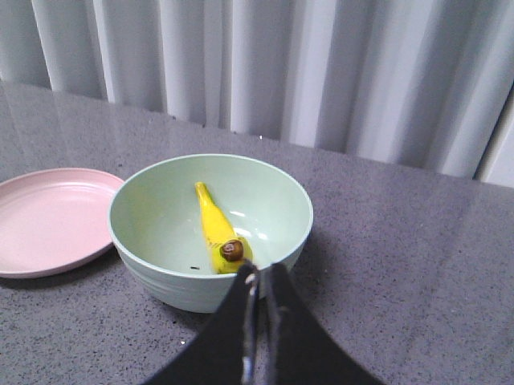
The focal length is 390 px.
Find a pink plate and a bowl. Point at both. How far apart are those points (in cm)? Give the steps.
Pink plate: pixel (54, 230), depth ≈ 47.0 cm
Bowl: pixel (154, 210), depth ≈ 43.5 cm
Gap across the image ≈ 13.0 cm
Depth gap = 47.0 - 43.5 = 3.5 cm
Total distance = √(gap across the image² + depth gap²) = √(13.0² + 3.5²) = 13.5 cm
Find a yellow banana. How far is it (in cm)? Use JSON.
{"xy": [229, 248], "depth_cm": 30.2}
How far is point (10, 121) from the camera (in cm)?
71.2
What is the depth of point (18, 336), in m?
0.357
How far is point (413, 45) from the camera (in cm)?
57.5
